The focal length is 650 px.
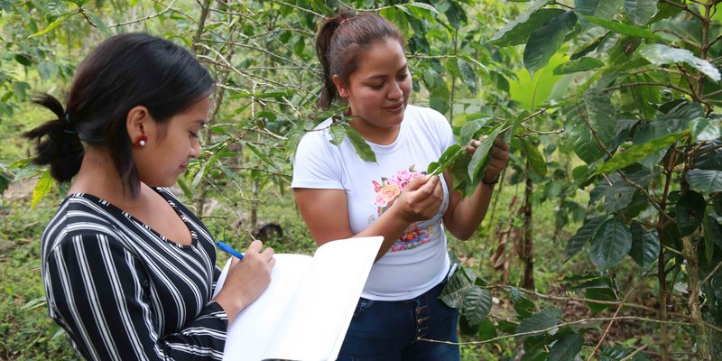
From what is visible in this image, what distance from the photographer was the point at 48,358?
2930 millimetres

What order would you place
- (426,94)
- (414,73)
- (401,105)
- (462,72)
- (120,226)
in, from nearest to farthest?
1. (120,226)
2. (401,105)
3. (462,72)
4. (414,73)
5. (426,94)

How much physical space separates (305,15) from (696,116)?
78.3 inches

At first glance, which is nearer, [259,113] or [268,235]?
[259,113]

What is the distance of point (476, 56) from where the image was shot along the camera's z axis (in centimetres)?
390

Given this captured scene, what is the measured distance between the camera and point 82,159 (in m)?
1.22

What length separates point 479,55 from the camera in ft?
12.6

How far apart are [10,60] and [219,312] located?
2.34 metres

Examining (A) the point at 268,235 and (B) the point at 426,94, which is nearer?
(A) the point at 268,235

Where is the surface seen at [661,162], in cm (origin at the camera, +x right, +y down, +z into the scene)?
(64, -4, 137)

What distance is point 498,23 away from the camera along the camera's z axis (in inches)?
163

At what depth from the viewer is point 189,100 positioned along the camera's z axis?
1196mm

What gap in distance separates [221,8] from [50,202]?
9.10 ft

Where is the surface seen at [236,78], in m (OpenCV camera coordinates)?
(-0.69, -0.56, 3.59)

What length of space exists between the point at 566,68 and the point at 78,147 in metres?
0.91

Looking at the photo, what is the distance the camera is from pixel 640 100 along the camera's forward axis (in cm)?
132

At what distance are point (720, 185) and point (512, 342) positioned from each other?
95.4 inches

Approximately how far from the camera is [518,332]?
1.57 m

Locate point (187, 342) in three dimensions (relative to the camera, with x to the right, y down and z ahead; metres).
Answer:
(-0.31, 0.29, 1.14)

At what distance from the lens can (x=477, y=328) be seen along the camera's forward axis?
6.34 feet

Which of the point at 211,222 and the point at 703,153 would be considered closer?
the point at 703,153

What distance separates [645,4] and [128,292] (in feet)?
3.17

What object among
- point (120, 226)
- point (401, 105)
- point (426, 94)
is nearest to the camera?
point (120, 226)
